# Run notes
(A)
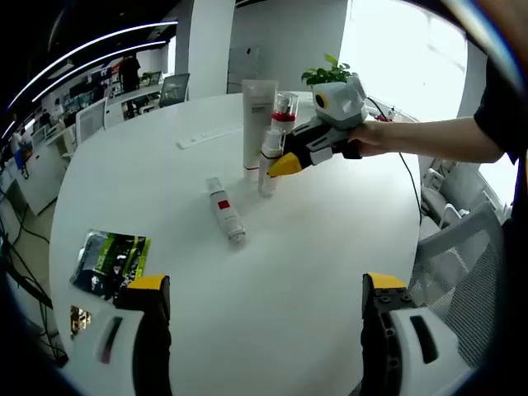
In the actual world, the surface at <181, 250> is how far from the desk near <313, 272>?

0.183 m.

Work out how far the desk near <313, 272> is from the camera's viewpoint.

0.213 m.

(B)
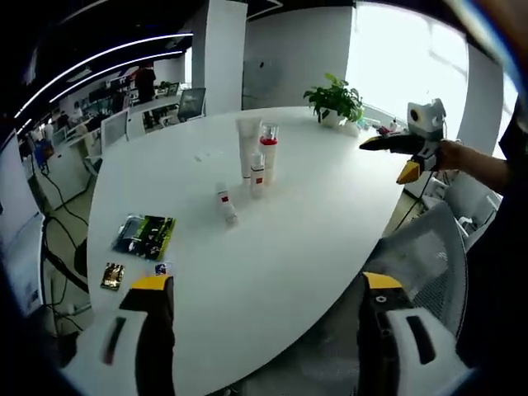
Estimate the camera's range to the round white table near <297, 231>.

0.371 m.

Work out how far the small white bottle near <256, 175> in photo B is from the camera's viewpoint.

0.406 m.

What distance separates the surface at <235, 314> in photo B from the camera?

0.229 m.

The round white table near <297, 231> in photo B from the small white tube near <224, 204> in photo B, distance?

0.171 m.

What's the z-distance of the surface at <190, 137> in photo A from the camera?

0.463 m.

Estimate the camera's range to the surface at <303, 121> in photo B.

1.073 m.

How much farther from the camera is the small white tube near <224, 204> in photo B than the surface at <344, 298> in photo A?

0.195 m.

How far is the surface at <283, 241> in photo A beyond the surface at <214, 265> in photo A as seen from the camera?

0.040 m.

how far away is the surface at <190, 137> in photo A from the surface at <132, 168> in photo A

0.200 m.

